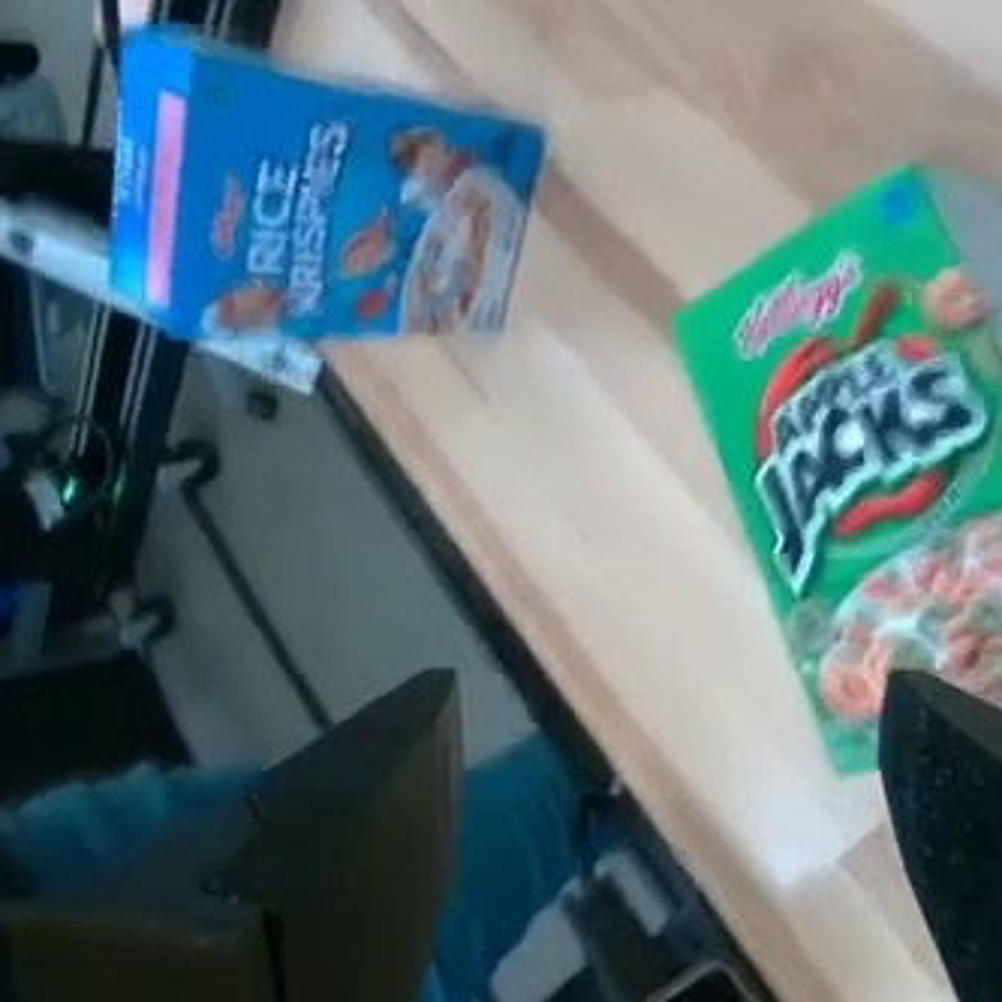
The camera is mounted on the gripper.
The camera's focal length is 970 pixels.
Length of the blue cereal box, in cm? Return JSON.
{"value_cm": 12.6}

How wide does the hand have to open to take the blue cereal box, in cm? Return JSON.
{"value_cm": 7.2}

